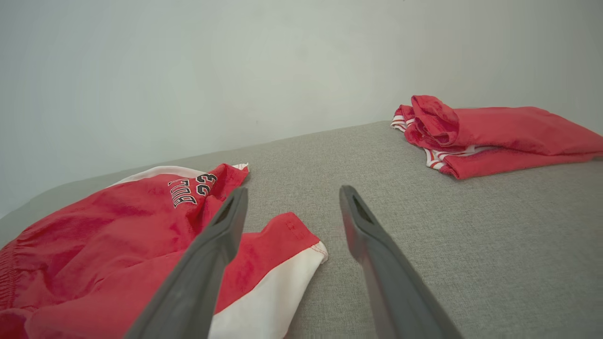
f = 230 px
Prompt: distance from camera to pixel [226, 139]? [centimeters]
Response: 65.4 centimetres

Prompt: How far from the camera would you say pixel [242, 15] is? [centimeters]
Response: 50.8 centimetres

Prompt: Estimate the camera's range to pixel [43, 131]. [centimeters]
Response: 64.5 centimetres

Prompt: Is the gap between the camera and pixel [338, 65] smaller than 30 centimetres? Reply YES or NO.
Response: NO

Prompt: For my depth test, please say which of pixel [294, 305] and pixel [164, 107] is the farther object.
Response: Pixel [164, 107]

